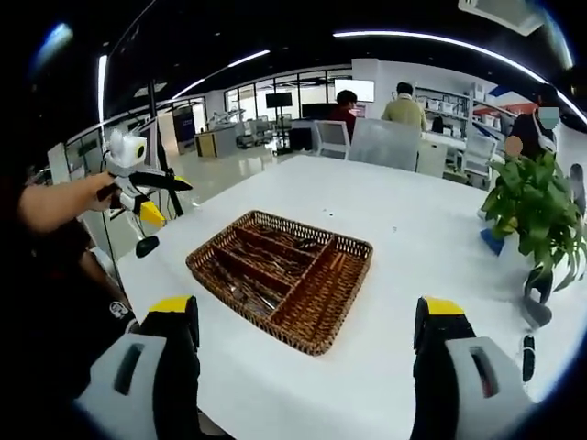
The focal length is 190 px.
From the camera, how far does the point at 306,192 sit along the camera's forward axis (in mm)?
751

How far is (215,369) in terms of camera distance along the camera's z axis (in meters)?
0.22

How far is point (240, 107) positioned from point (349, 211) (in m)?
6.51

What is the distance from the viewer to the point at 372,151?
1.10 m

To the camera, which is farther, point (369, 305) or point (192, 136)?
point (192, 136)

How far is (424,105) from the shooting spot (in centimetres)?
346.0

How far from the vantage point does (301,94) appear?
5.30 m

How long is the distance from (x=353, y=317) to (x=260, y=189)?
0.64 metres

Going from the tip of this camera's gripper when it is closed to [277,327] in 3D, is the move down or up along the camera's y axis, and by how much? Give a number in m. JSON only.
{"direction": "down", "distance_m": 0.113}

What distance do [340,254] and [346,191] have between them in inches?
14.31

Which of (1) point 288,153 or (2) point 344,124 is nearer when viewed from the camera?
(2) point 344,124

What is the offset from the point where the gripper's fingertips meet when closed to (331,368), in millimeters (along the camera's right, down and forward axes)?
(32, 181, 98)

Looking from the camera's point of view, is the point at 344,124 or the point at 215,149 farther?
the point at 215,149

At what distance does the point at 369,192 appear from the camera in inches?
28.17

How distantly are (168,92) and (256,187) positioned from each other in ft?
22.47

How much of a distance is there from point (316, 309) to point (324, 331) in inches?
1.87

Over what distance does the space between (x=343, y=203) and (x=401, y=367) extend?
0.53 m

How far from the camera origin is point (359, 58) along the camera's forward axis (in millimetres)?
3823

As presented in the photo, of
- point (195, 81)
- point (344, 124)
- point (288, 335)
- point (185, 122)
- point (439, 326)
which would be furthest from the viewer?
point (185, 122)

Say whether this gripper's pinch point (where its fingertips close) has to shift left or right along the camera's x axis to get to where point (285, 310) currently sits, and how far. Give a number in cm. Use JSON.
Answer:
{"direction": "left", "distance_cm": 4.2}

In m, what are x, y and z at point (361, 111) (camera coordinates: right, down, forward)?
(0.892, -1.581, 2.576)

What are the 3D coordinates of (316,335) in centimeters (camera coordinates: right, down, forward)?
(2.2, 20.2, 27.5)

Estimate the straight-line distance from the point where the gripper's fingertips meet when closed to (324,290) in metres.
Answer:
0.25

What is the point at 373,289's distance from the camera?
0.35m

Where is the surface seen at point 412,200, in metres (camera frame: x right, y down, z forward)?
(0.410, -0.053, 0.649)

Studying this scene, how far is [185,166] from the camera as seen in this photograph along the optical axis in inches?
179.82

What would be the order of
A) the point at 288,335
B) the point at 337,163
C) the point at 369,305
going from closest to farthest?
the point at 288,335 → the point at 369,305 → the point at 337,163
